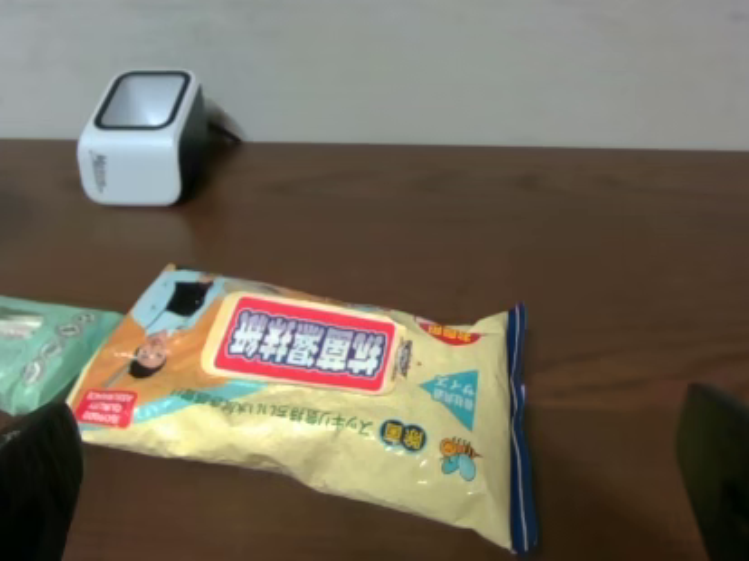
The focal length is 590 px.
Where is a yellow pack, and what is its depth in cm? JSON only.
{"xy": [250, 373], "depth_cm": 27.1}
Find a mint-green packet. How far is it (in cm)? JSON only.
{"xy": [0, 353], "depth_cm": 30.4}
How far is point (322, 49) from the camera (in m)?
0.556
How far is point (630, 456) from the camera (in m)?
0.276
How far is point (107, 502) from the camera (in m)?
0.265
